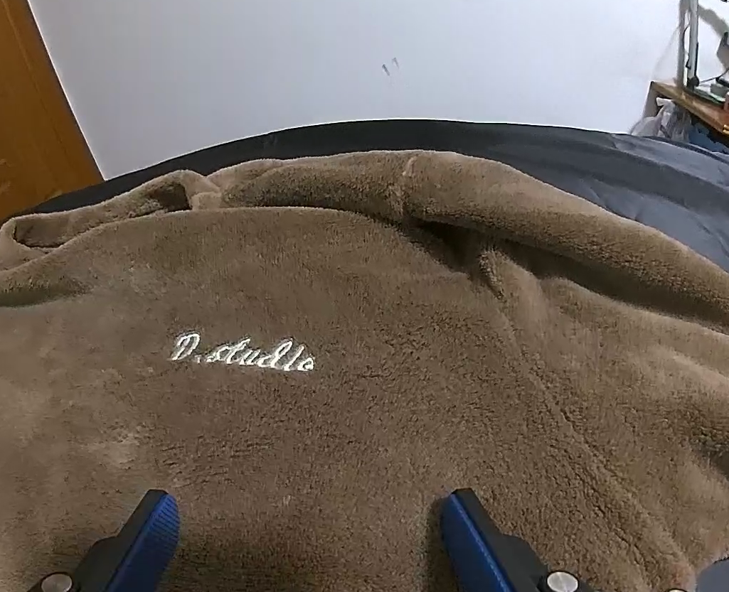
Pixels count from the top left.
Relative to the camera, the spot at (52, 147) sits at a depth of 129.4 cm.
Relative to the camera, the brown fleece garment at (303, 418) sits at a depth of 13.9 cm.
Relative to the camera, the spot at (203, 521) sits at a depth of 11.2 cm.
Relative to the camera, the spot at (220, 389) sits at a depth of 15.3 cm.
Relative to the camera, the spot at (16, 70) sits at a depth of 105.9 cm.
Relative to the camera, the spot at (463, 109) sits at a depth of 136.9 cm.
